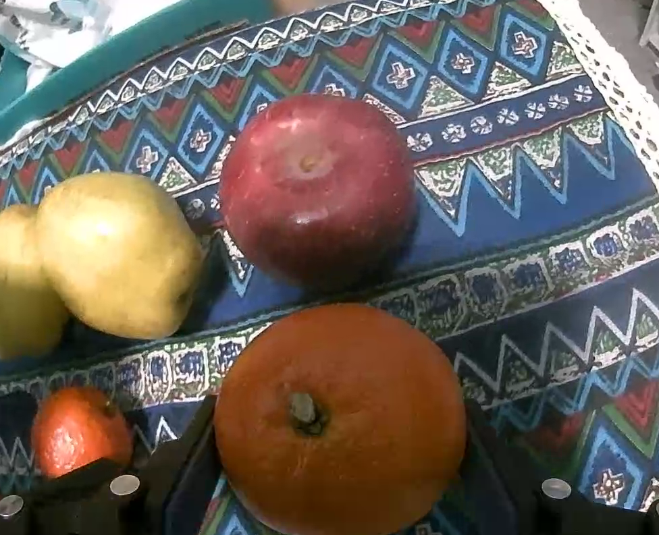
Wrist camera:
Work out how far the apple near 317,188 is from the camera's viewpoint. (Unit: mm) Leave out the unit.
122
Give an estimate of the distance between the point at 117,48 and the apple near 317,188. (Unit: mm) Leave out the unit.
347
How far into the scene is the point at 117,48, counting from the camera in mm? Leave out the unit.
328
